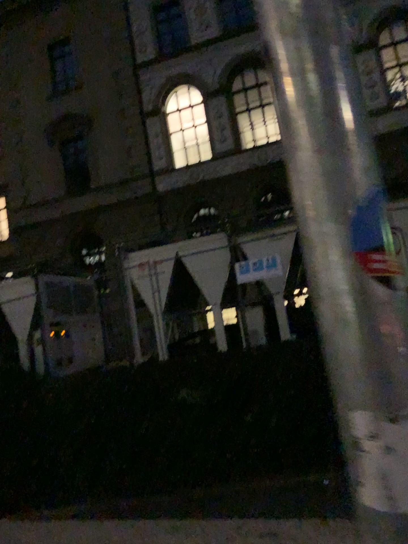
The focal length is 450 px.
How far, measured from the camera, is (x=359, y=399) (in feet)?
1.15

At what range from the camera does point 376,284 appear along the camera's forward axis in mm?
350

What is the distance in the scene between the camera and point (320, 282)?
1.25 feet

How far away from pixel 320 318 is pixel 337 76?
203mm

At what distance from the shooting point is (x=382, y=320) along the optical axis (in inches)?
13.6

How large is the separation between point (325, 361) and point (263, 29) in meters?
0.32

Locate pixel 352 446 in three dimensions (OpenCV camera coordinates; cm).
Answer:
(12, 14, 36)

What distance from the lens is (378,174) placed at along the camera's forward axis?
37 cm

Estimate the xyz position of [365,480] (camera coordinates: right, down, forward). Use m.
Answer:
(0.13, 0.17, 0.35)

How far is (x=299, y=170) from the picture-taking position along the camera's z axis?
382 millimetres

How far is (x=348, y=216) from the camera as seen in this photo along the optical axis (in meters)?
0.36

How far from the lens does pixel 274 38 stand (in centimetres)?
41

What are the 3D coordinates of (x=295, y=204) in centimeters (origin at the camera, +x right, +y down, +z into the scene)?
(8, -5, 40)

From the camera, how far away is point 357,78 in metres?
0.38
